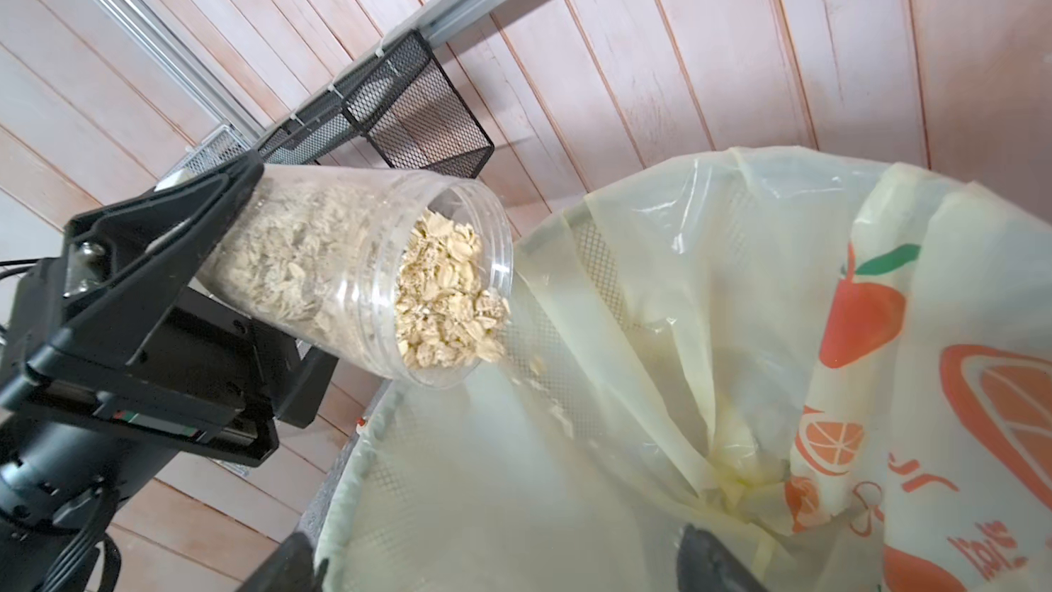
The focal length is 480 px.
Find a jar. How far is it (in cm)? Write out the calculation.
Pixel: (305, 264)
Edges: (323, 349), (407, 169)
Size in pixels = sqrt((407 - 323)^2 + (349 - 169)^2) = 199 px
Real size ≈ 6.0 cm
Depth = focal length * real size / size in pixels = 480 * 6.0 / 199 = 14.5 cm
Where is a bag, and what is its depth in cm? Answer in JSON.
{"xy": [824, 361], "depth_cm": 20.4}
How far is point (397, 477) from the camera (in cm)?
23.8
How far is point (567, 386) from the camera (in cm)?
28.1
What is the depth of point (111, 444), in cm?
17.6
